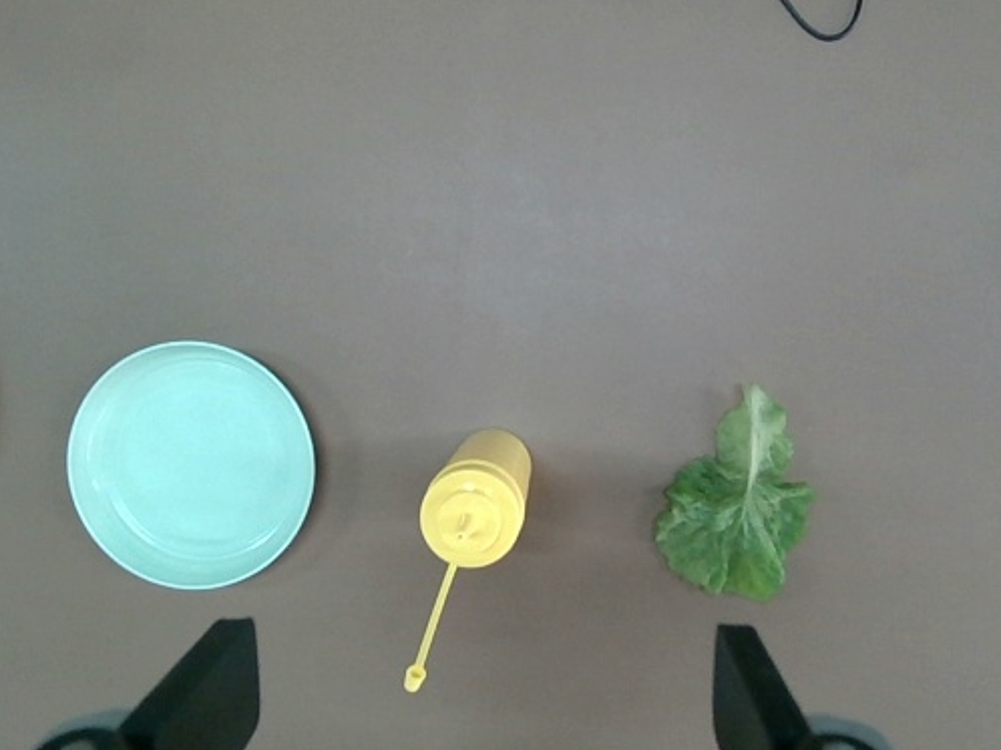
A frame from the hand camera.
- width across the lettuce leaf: 106 mm
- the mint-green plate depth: 632 mm
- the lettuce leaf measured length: 156 mm
